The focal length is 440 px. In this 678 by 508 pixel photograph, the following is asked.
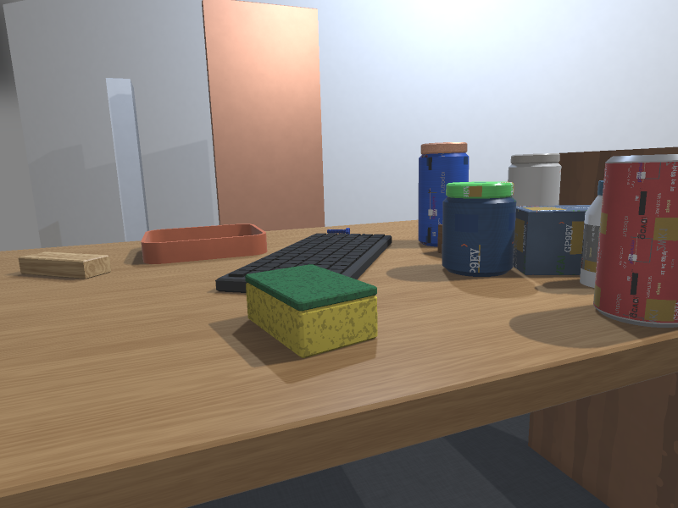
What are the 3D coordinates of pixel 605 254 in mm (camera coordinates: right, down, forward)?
(202, 0, 334)

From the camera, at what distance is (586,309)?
1.181 ft

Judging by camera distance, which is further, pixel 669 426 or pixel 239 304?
pixel 669 426

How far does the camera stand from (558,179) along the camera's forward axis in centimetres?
70.4

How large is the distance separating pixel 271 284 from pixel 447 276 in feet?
0.761

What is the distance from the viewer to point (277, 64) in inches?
84.67

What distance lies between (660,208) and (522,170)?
423mm

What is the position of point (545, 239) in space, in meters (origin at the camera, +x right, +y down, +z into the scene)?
(0.218, -0.016, 0.465)

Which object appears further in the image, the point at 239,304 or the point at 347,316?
the point at 239,304

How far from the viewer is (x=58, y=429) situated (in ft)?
0.688

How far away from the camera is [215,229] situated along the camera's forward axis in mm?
751

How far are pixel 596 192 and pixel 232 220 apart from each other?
1.642m

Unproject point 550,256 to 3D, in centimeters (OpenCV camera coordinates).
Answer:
(22.5, 0.2, 46.8)

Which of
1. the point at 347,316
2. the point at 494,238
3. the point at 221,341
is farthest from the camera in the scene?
the point at 494,238

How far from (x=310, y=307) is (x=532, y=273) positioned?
11.82 inches

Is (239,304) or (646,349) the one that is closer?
(646,349)

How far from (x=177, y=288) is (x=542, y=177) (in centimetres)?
56.3

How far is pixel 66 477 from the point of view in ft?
0.582

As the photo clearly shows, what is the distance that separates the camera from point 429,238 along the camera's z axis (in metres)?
0.656

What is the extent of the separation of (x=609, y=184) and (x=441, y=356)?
186 millimetres

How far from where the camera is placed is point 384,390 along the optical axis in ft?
0.780

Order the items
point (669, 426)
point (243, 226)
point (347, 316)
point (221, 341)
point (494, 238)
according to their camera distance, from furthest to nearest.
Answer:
point (669, 426), point (243, 226), point (494, 238), point (221, 341), point (347, 316)

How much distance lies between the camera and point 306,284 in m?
0.315
